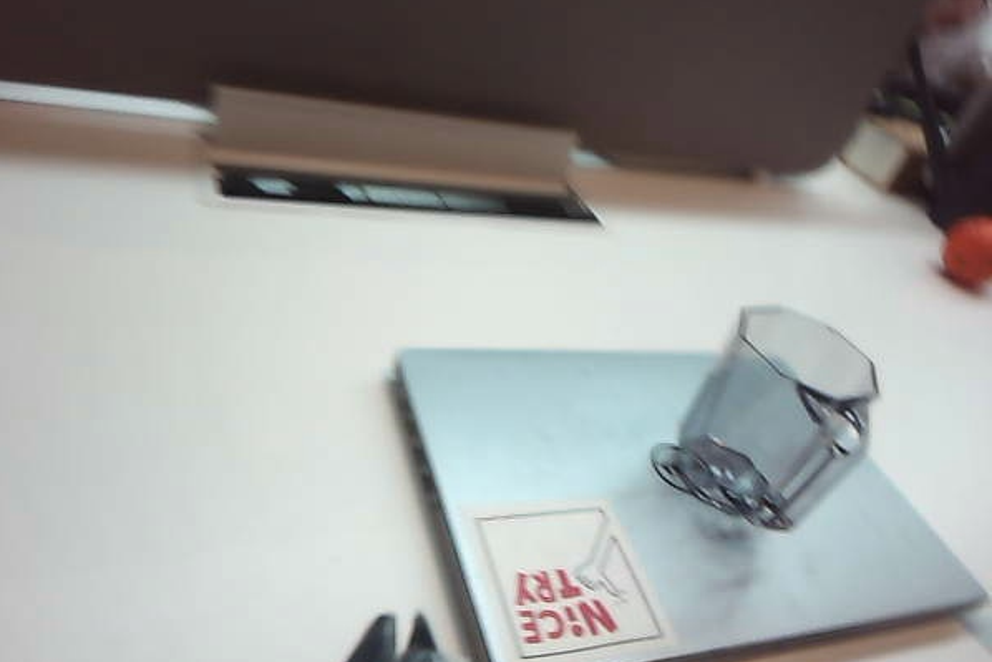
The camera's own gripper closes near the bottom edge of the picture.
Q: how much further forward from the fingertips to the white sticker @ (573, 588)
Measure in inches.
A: 8.0 in
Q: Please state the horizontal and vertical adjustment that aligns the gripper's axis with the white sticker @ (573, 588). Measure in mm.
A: 56 mm right / 209 mm down
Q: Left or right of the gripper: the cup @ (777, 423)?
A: right
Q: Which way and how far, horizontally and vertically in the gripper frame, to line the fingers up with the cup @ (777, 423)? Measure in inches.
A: 6.5 in right / 5.9 in down
